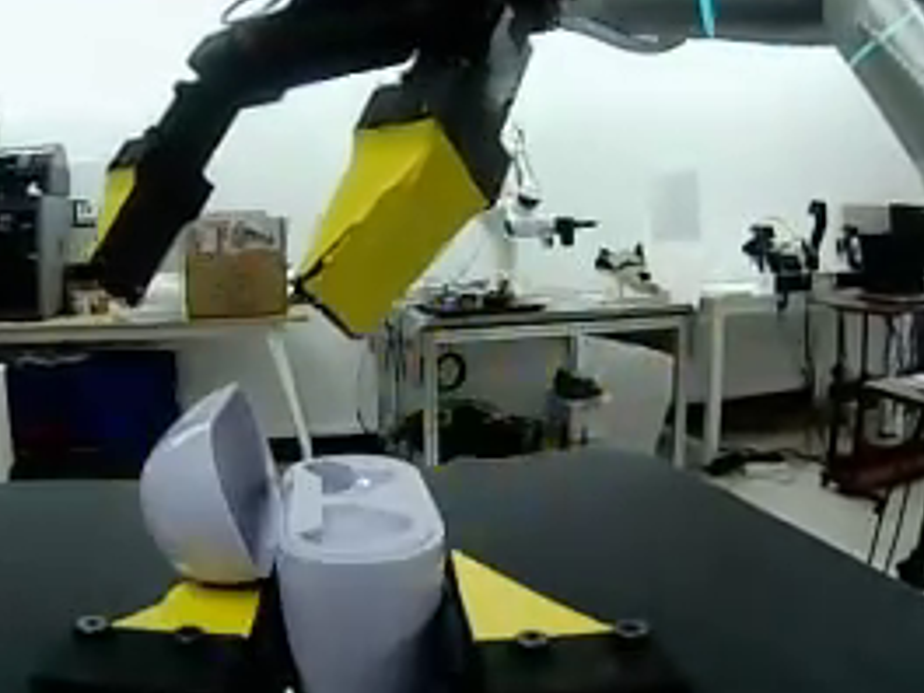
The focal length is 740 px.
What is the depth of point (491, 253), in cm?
301.8
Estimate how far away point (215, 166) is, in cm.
309.7
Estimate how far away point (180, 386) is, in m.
3.097
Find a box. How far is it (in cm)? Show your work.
Location: (232, 257)
Edges: (234, 215), (234, 316)
Apparent size = 316 - 215 = 101 px
Real size ≈ 34.2 cm
Distance = focal length * real size / apparent size = 740 * 34.2 / 101 = 250.6 cm
